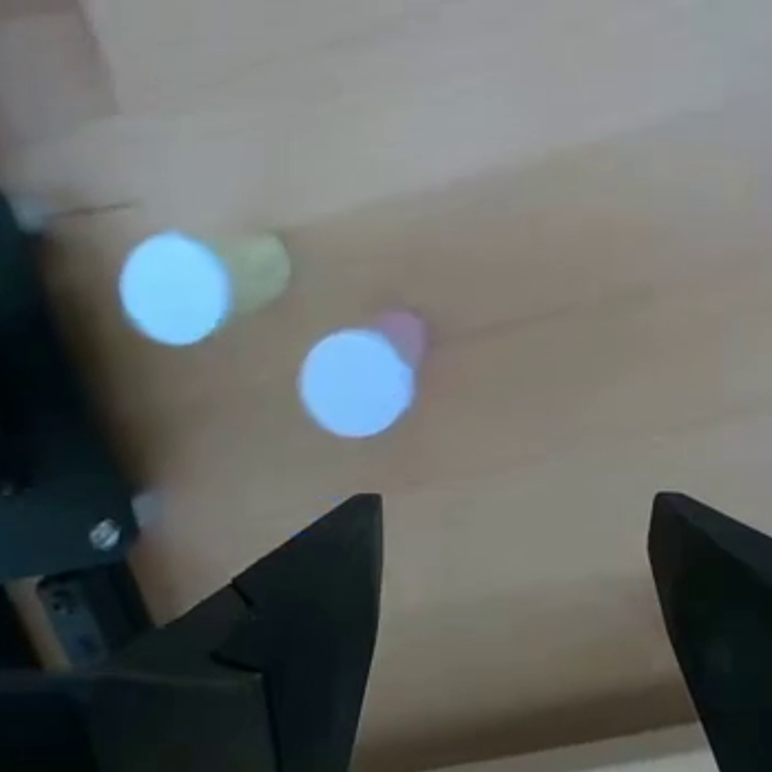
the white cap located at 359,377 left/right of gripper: Left
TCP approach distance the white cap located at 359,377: 0.074 m
